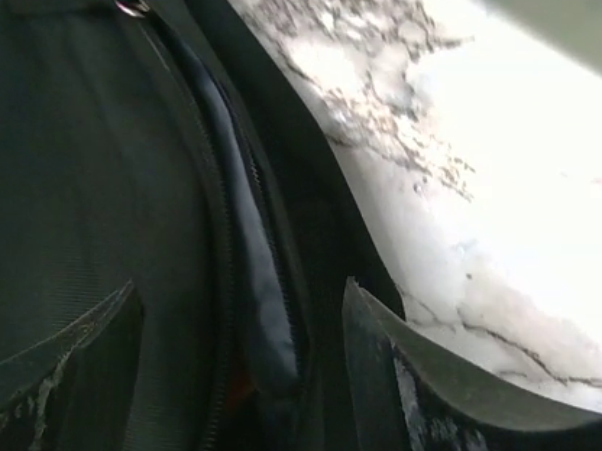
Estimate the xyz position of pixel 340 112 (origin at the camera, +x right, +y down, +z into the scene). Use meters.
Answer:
(0.016, -0.046, 0.230)

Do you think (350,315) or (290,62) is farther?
(290,62)

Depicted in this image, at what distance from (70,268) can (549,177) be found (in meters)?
0.16

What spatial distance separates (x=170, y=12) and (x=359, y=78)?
0.269 ft

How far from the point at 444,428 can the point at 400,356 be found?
0.02m

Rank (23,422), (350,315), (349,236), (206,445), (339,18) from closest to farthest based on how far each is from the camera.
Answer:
(23,422)
(350,315)
(206,445)
(349,236)
(339,18)

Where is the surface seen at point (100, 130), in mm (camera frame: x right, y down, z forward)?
(-66, -31, 183)

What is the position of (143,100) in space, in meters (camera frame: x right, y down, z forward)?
(-0.051, -0.041, 0.182)

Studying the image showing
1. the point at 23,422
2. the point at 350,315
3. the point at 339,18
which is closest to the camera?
the point at 23,422

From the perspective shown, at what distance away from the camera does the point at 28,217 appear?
0.18m

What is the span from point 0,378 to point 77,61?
0.435 ft

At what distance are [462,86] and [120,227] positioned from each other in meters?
0.13

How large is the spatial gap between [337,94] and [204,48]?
7.0cm

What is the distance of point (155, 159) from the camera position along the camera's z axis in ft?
0.59

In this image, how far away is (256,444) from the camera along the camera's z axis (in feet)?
0.59

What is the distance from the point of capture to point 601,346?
7.56 inches

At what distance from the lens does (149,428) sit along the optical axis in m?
0.16

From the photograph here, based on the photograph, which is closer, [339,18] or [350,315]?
[350,315]

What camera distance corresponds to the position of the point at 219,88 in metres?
0.17

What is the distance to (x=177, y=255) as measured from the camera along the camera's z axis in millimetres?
175

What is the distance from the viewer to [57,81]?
18.6 centimetres

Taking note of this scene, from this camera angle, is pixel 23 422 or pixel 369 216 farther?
pixel 369 216

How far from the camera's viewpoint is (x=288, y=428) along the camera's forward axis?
17.2 cm
